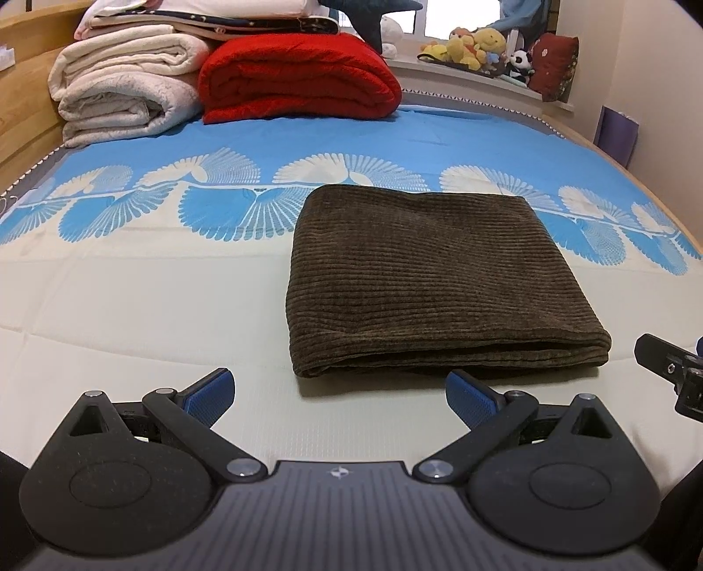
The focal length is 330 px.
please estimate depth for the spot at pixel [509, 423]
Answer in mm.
The estimated depth of the spot at pixel [509, 423] from the camera is 75 mm.
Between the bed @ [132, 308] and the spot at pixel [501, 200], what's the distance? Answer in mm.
distance from the bed @ [132, 308] to the spot at pixel [501, 200] is roughly 506 mm
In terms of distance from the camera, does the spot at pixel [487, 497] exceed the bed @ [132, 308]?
no
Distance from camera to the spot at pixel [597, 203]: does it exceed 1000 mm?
no
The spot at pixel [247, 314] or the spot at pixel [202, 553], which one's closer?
The spot at pixel [202, 553] and the spot at pixel [247, 314] differ in depth, and the closer of them is the spot at pixel [202, 553].
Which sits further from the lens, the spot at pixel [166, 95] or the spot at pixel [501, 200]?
Of the spot at pixel [501, 200] and the spot at pixel [166, 95], the more remote from the camera is the spot at pixel [166, 95].
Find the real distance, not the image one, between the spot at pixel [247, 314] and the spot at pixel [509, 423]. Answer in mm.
Straight-line distance, the spot at pixel [247, 314] to the spot at pixel [509, 423]: 293 mm.
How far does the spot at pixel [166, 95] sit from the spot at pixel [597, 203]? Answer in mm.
Taking depth into account, the spot at pixel [597, 203] and the spot at pixel [166, 95] are 1175 mm apart.
